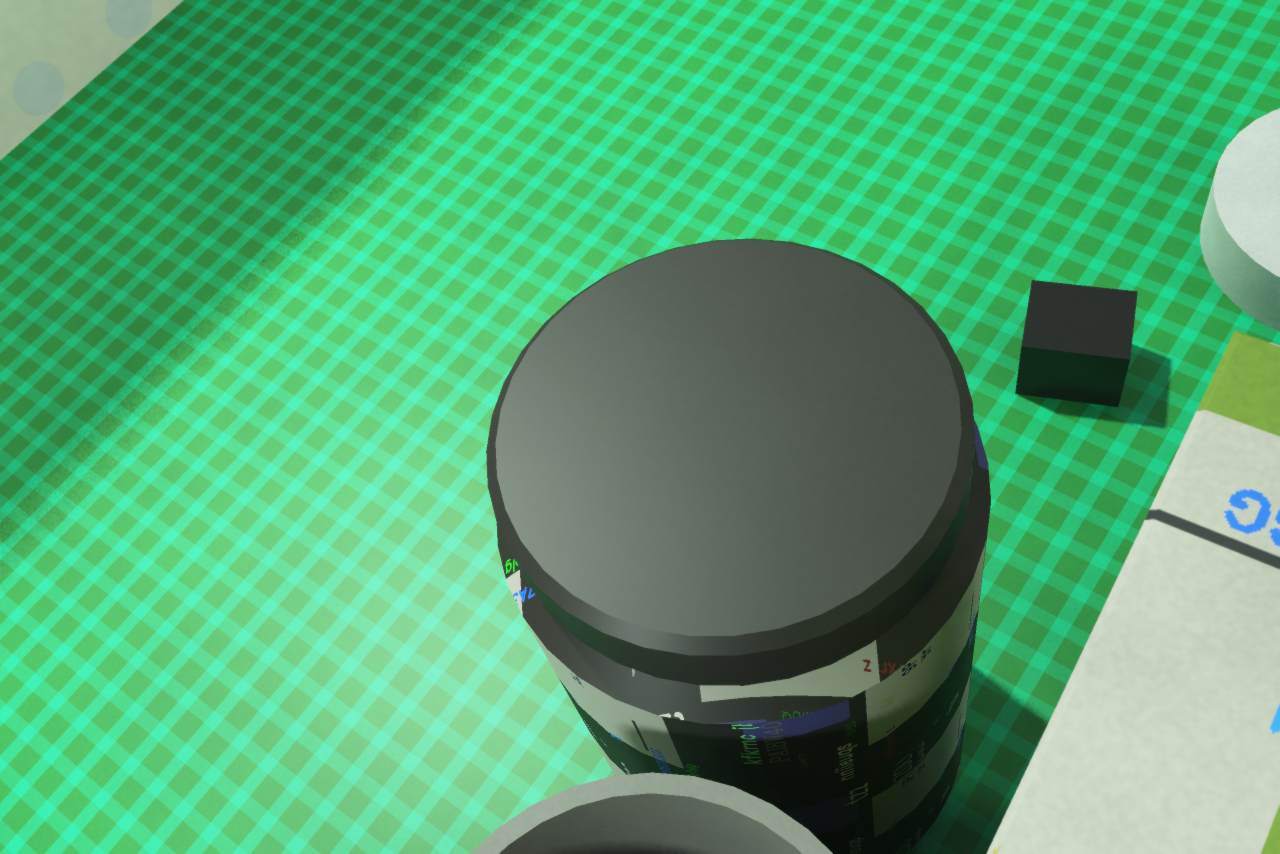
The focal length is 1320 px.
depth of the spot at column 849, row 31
Roughly 42.5 cm.
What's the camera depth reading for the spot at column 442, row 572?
Roughly 34.3 cm.
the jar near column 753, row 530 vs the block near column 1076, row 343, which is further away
The block.
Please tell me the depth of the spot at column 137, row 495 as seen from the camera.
Roughly 37.3 cm.
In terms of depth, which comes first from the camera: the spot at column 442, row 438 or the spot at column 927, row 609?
The spot at column 927, row 609.
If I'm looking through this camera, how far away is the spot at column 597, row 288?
Roughly 21.3 cm.
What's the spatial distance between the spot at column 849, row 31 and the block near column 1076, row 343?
Roughly 15.3 cm.
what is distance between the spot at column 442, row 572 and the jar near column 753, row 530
Roughly 17.4 cm.
